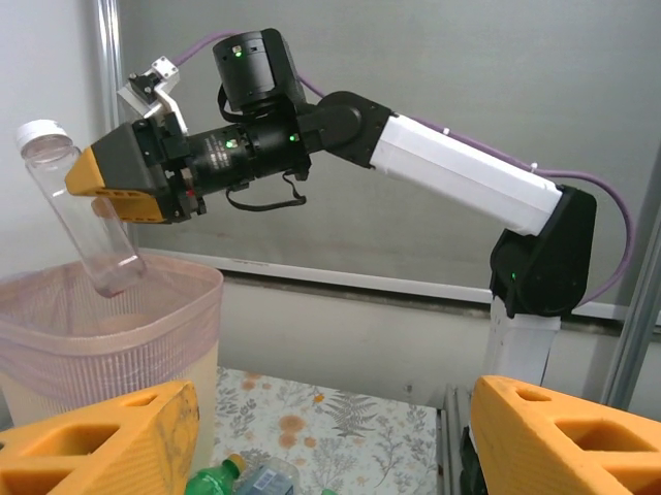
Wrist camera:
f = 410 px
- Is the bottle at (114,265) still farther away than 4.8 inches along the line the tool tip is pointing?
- Yes.
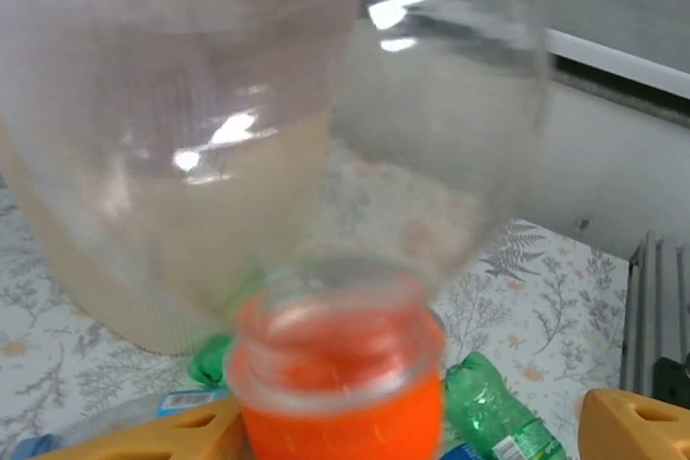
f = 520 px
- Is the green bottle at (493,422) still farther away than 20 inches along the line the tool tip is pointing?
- No.
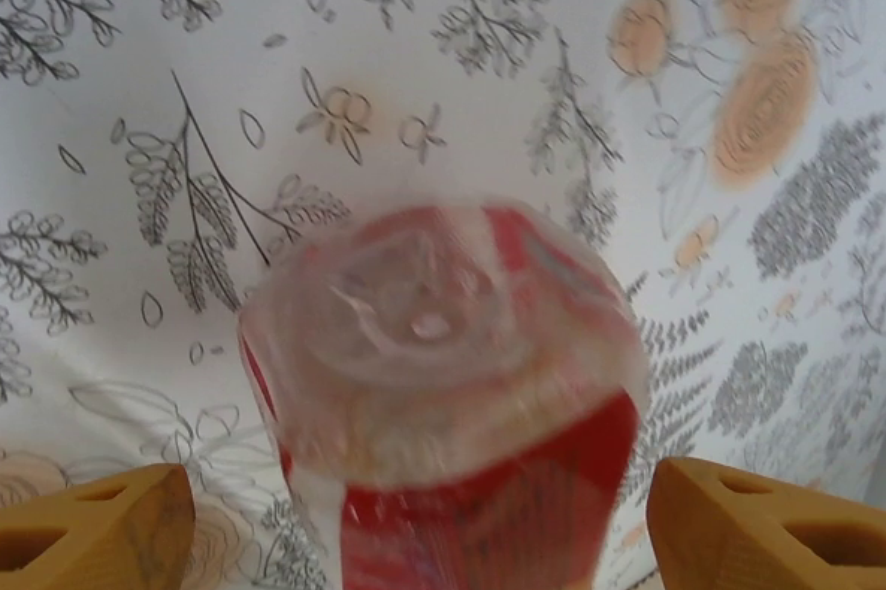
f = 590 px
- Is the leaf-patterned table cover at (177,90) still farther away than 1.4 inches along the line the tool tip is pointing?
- No.
